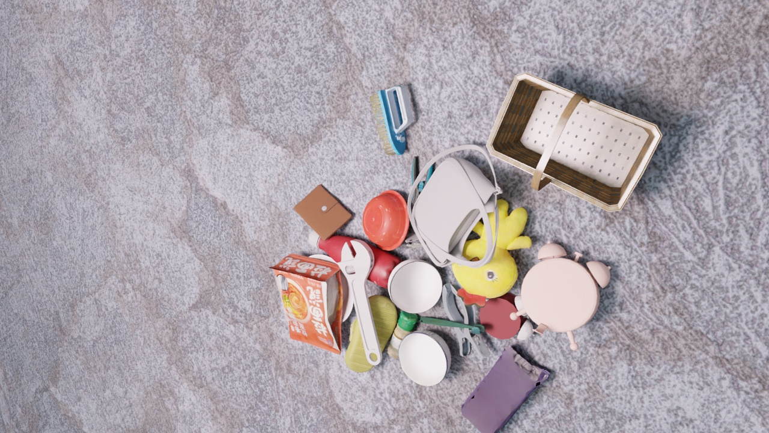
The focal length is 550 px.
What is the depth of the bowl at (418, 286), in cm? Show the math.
Edge pixels: (387, 285), (442, 285)
True size parallel to the image plane ≈ 11.6 cm
Size in the image = 442 - 387 = 55 px
Distance from the camera = focal length * true size / size in the image = 550 * 11.6 / 55 = 116.0 cm
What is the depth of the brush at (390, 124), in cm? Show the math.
Edge pixels: (387, 88), (403, 153)
True size parallel to the image plane ≈ 13.7 cm
Size in the image = sqrt((403 - 387)^2 + (153 - 88)^2) = 67 px
Distance from the camera = focal length * true size / size in the image = 550 * 13.7 / 67 = 112.5 cm
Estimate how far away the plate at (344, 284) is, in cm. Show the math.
Edge pixels: (314, 254), (348, 318)
True size parallel to the image plane ≈ 17.3 cm
Size in the image = sqrt((348 - 314)^2 + (318 - 254)^2) = 72 px
Distance from the camera = focal length * true size / size in the image = 550 * 17.3 / 72 = 132.2 cm
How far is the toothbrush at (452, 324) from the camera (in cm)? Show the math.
Edge pixels: (419, 320), (484, 330)
True size parallel to the image plane ≈ 13.5 cm
Size in the image = sqrt((484 - 419)^2 + (330 - 320)^2) = 66 px
Distance from the camera = focal length * true size / size in the image = 550 * 13.5 / 66 = 112.5 cm
